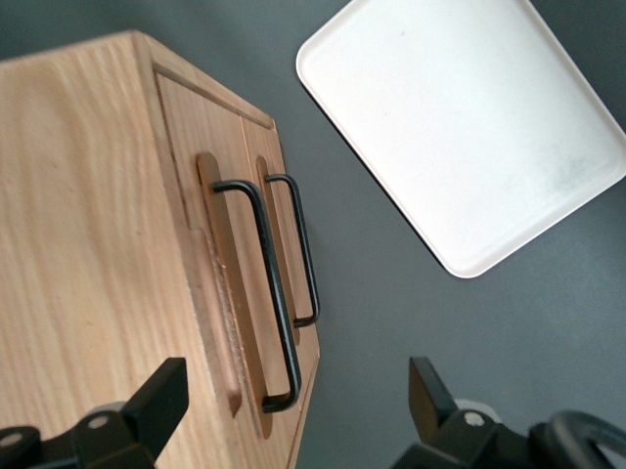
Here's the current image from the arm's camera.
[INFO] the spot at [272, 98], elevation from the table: 0 millimetres
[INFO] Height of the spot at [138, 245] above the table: 334 millimetres
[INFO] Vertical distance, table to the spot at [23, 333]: 333 millimetres
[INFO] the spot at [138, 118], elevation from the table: 333 millimetres
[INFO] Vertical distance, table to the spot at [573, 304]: 0 millimetres
